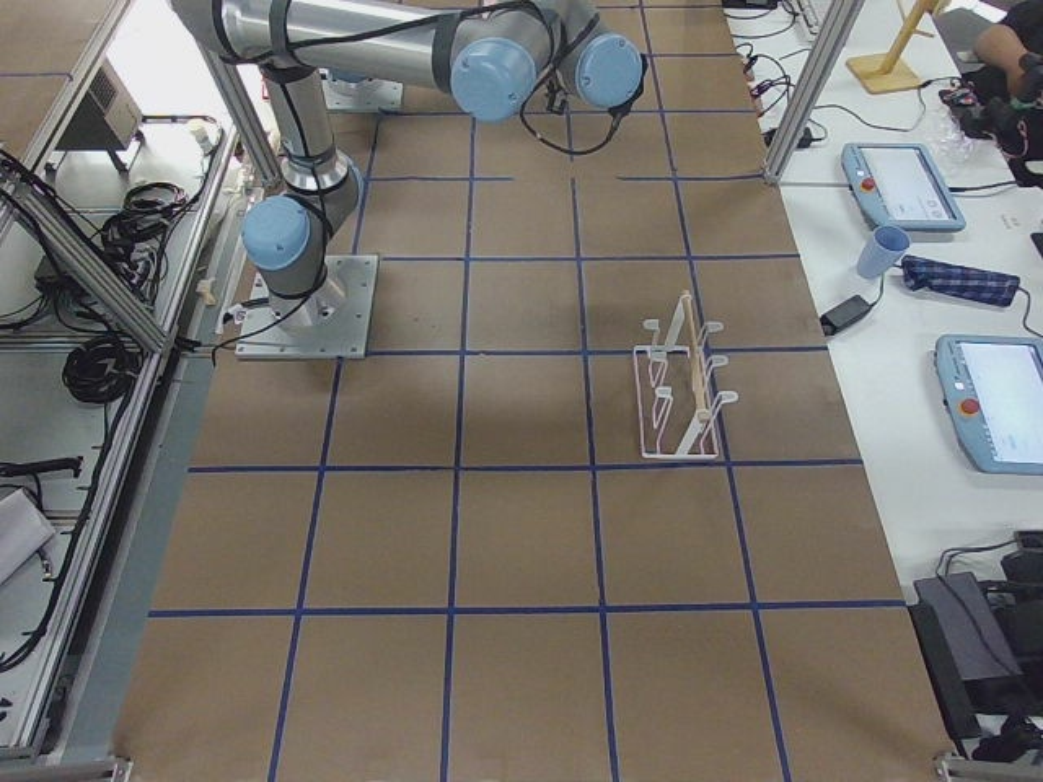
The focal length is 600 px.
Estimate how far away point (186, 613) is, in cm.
94.8
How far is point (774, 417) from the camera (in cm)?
111.0
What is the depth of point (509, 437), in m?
1.093
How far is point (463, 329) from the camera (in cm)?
121.2
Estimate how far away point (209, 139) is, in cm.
244.4
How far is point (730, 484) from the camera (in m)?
1.046
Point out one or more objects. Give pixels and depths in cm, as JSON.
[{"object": "aluminium frame post", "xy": [825, 57], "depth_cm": 114.0}, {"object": "black power adapter", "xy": [831, 320], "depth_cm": 127.7}, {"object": "wooden stand", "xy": [884, 72], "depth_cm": 172.0}, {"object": "white wire cup rack", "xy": [678, 406], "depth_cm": 111.7}, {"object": "blue cup on desk", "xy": [884, 245], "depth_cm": 129.9}, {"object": "blue plaid cloth", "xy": [919, 272], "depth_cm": 133.0}]
